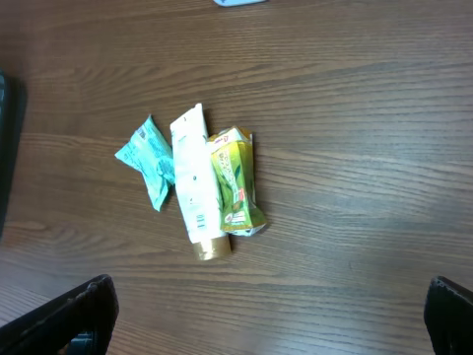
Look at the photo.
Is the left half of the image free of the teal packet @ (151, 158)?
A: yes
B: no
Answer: B
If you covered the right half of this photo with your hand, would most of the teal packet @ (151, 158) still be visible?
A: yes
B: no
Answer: A
